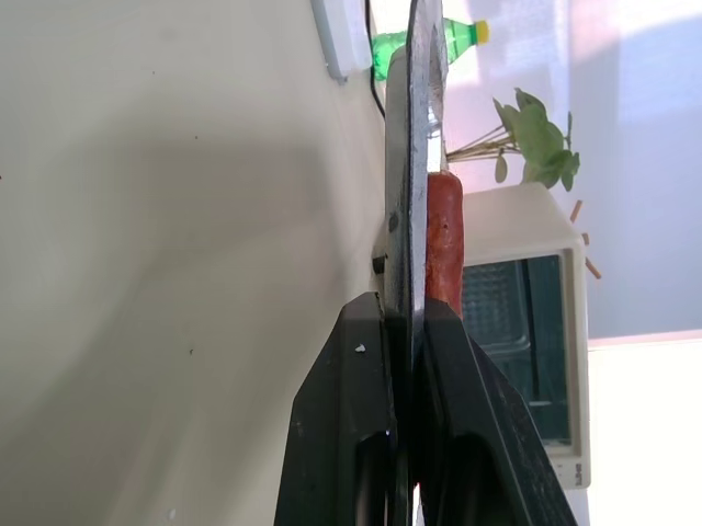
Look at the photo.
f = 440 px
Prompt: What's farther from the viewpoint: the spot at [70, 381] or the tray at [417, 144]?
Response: the spot at [70, 381]

